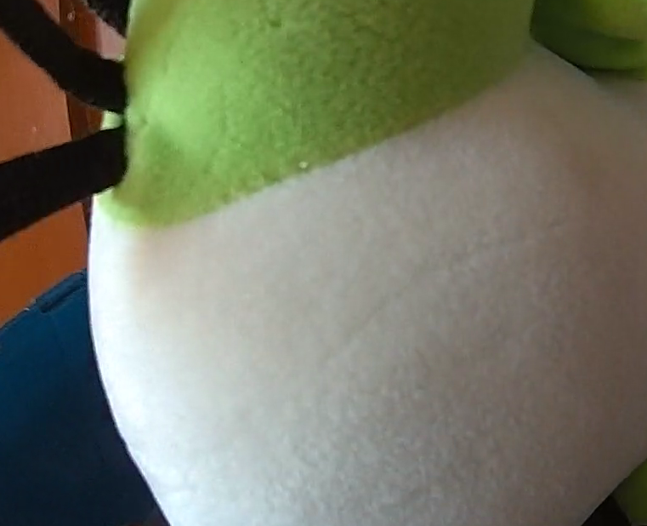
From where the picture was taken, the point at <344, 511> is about fifty-eight millimetres away.
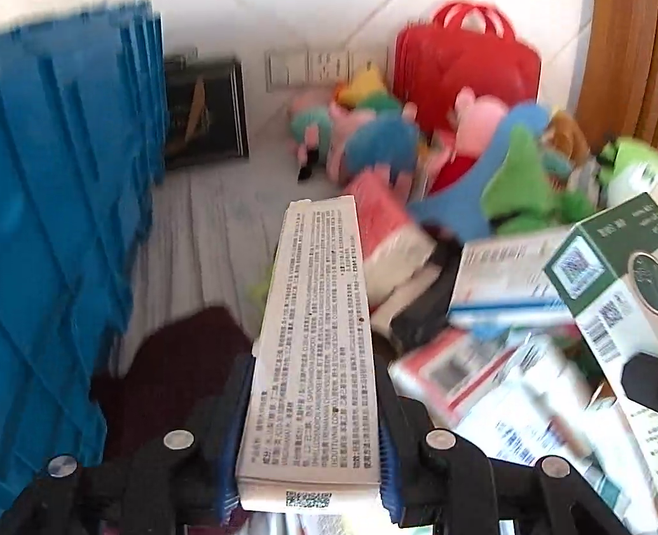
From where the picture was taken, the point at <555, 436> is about two hundred twenty-five millimetres away.
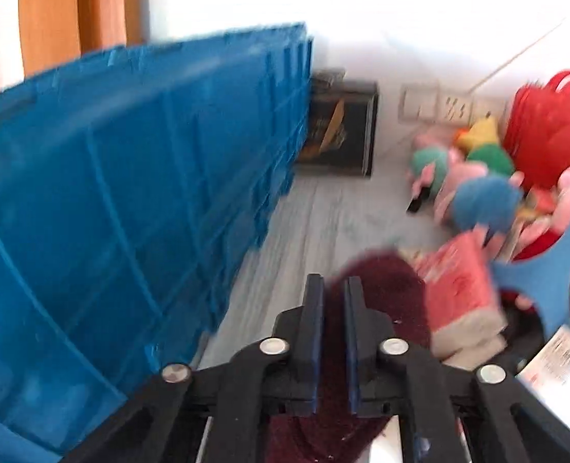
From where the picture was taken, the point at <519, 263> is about two hundred ninety-three millimetres away.
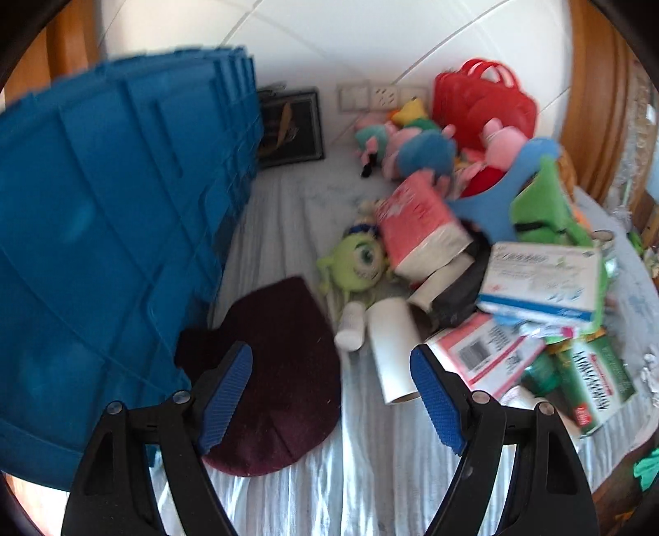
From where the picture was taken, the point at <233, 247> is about three hundred seventy-one millimetres away.
